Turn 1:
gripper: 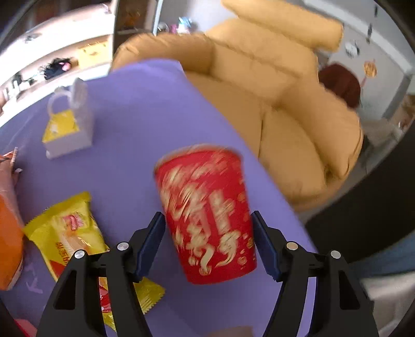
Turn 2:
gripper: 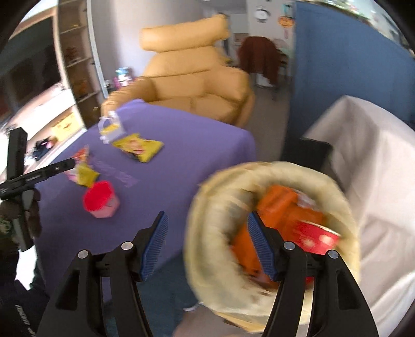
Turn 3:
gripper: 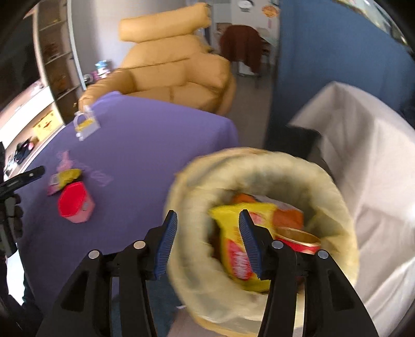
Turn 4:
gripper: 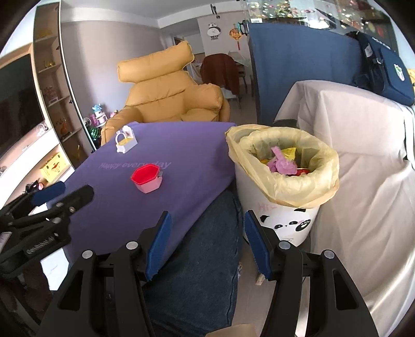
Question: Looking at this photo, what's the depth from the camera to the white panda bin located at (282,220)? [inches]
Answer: Its depth is about 11.9 inches.

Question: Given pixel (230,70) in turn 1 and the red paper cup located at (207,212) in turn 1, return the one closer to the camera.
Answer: The red paper cup located at (207,212) in turn 1 is in front.

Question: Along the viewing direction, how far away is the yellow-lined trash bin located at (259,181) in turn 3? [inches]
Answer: It's about 9.6 inches away.

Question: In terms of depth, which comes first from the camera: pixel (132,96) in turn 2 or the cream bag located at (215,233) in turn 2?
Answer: The nearer one is the cream bag located at (215,233) in turn 2.

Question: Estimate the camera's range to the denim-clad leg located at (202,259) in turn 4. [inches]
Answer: Looks like 9.6 inches.

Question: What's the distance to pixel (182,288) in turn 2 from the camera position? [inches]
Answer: 8.7 inches or so.

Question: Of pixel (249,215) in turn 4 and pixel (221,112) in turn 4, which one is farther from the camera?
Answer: It's pixel (221,112) in turn 4.

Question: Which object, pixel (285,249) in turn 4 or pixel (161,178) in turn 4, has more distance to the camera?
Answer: Pixel (161,178) in turn 4 lies farther out.

